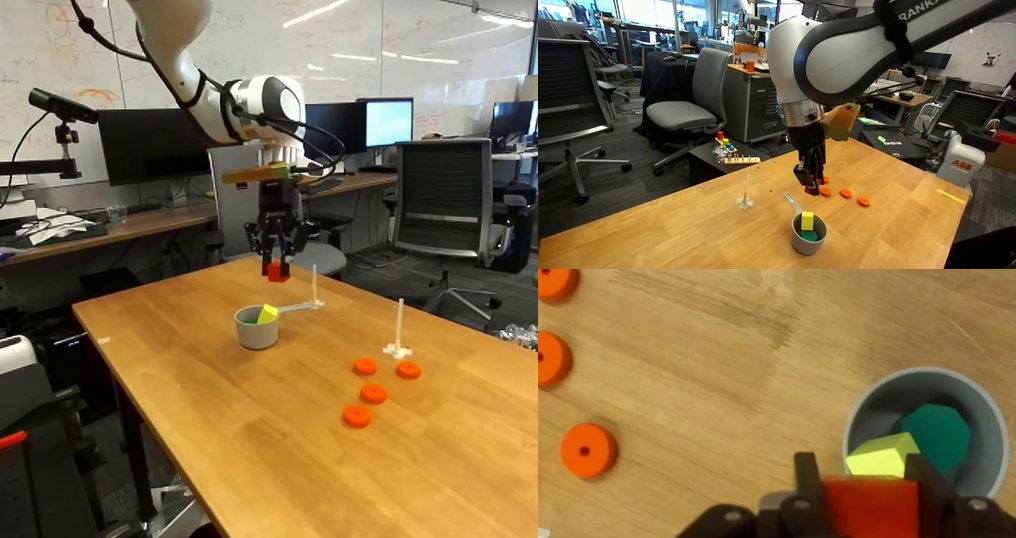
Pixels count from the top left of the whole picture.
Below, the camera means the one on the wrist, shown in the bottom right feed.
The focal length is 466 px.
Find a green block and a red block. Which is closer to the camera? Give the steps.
Green block: pixel (936, 435), depth ~ 26.3 cm
Red block: pixel (872, 524), depth ~ 14.9 cm
Depths: 14.9 < 26.3
Closer: red block
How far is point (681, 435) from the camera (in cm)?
32.2
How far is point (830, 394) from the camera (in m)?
0.311
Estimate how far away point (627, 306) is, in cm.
32.8
